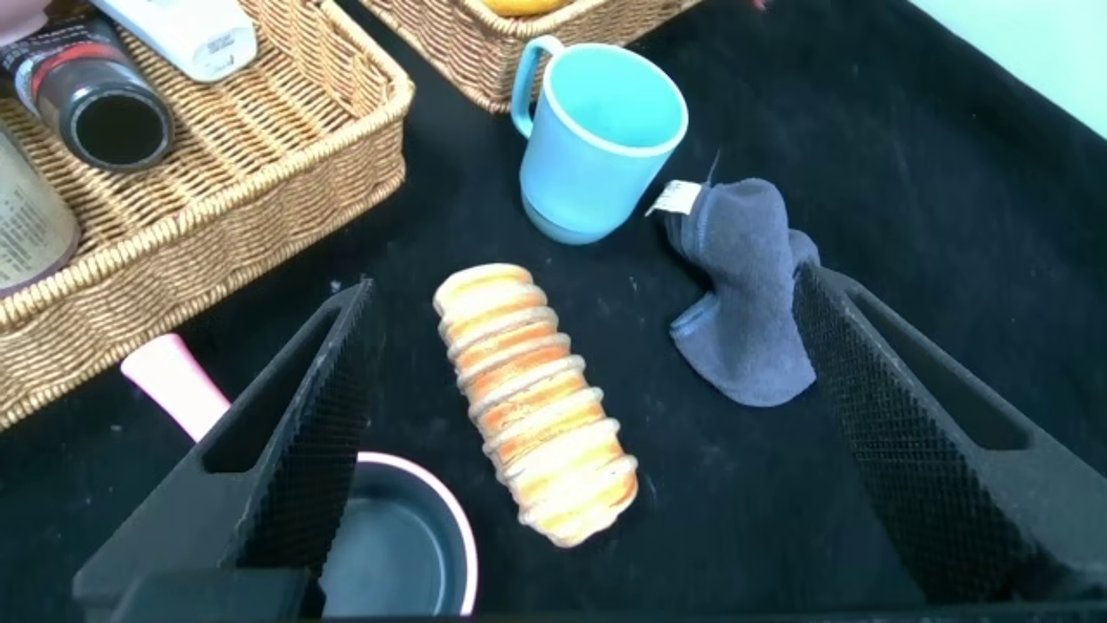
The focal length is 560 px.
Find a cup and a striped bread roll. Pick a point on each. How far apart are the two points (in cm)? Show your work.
Cup: pixel (616, 96), depth: about 32.2 cm
Striped bread roll: pixel (547, 430), depth: about 25.8 cm
Gap in the image plane: about 18.3 cm
Depth gap = 32.2 - 25.8 = 6.4 cm
Distance = sqrt(gap in the image plane^2 + depth gap^2) = sqrt(18.3^2 + 6.4^2) = 19.4 cm
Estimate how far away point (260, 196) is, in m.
0.254
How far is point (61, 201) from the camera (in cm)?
25.9
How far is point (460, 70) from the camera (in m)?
0.386
